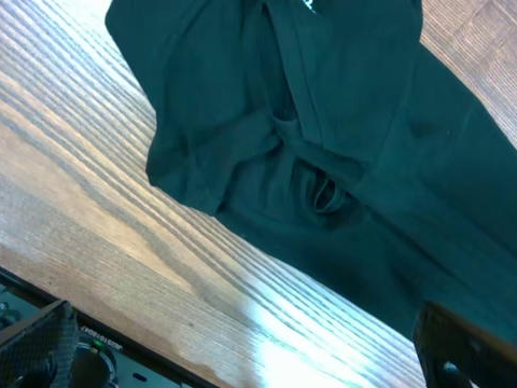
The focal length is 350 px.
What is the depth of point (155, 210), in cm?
32.4
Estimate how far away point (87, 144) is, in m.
0.301
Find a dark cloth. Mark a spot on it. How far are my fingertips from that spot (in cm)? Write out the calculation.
Where the fingertips would meet: pixel (244, 318), depth: about 9.5 cm
Dark cloth: pixel (330, 144), depth: about 27.0 cm
Ahead = object depth - fingertip depth = 27.0 - 9.5 = 17.5 cm
Right of the fingertips: about 6.4 cm
Down from the fingertips: about -7.2 cm
Distance = sqrt(ahead^2 + right^2 + down^2) = sqrt(17.5^2 + 6.4^2 + (-7.2)^2) = 20.0 cm
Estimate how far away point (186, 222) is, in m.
0.330
